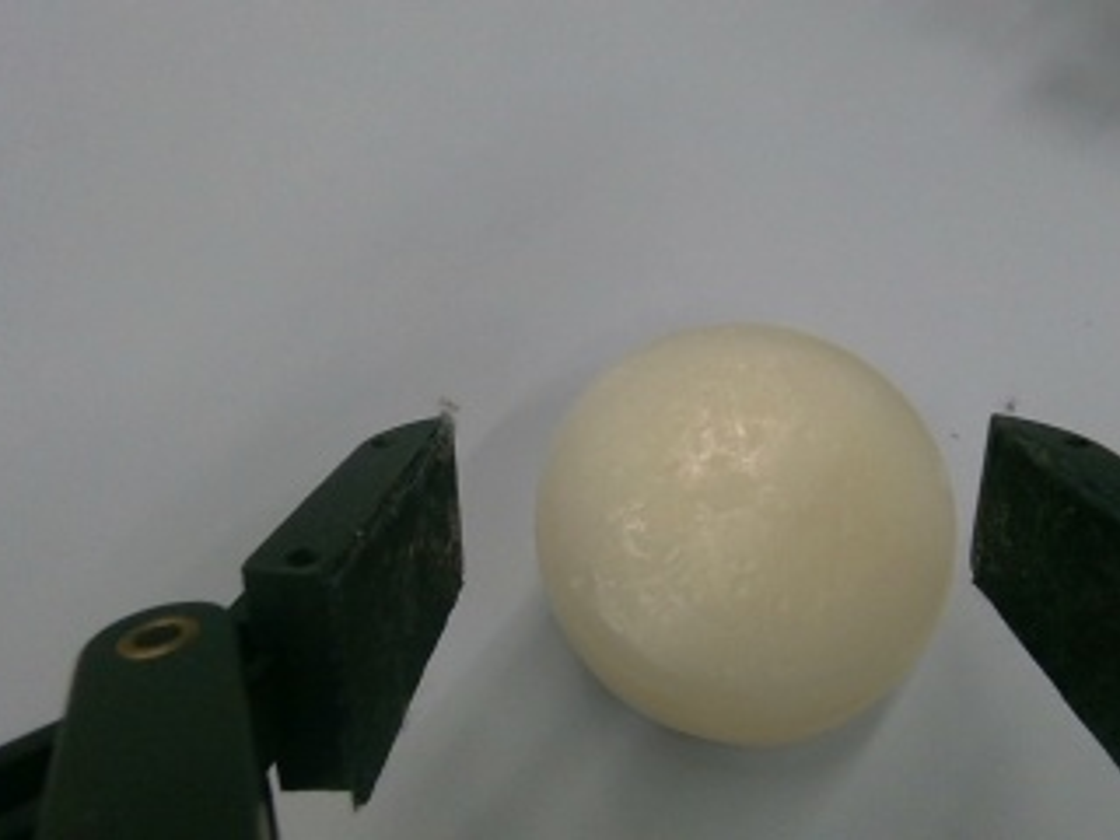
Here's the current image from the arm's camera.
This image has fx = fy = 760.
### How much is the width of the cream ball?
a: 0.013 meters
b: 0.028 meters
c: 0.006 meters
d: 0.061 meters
d

